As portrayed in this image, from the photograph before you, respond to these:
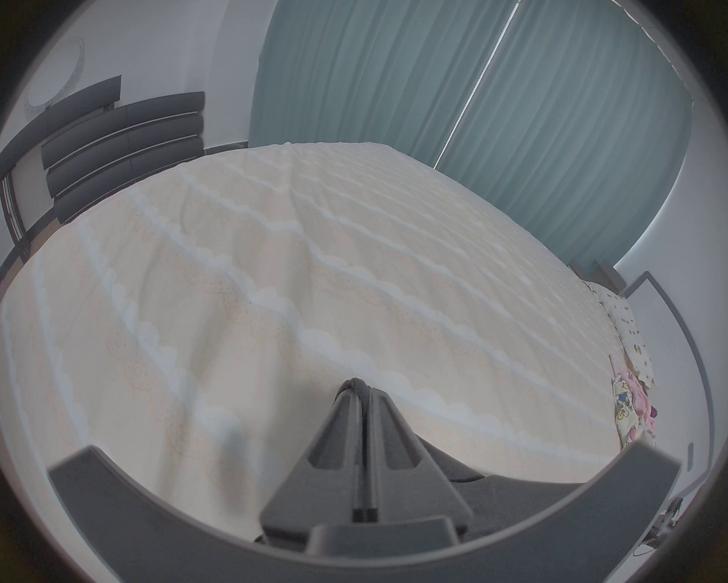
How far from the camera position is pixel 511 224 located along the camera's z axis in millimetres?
717

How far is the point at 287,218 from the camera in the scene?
0.631 feet

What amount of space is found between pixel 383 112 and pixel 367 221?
1357mm

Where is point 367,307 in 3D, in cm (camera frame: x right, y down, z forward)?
(0.4, 1.3, 15.7)

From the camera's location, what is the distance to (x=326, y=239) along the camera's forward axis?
200 mm

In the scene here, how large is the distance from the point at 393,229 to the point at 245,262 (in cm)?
18.7

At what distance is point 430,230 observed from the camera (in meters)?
0.300

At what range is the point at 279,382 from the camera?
0.100m

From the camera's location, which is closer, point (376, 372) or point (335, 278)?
point (376, 372)

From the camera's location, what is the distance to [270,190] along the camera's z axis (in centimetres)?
23.5

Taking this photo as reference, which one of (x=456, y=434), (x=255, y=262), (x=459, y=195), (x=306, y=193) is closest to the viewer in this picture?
(x=456, y=434)

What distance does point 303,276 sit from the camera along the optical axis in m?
0.153

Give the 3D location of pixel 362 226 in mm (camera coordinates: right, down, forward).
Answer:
(-1, -81, 239)

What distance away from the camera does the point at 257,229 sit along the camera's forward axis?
180mm

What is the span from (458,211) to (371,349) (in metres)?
0.465

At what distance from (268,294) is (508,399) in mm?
223

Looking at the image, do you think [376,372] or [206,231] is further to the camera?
[206,231]

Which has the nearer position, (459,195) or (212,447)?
(212,447)

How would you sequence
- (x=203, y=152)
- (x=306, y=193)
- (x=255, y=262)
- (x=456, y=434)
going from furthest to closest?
(x=203, y=152)
(x=306, y=193)
(x=255, y=262)
(x=456, y=434)

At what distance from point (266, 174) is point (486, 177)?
135.7cm

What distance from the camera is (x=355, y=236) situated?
8.63 inches

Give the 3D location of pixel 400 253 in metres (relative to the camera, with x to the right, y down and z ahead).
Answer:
(0.044, -0.044, 0.225)

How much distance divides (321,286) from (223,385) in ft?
0.322
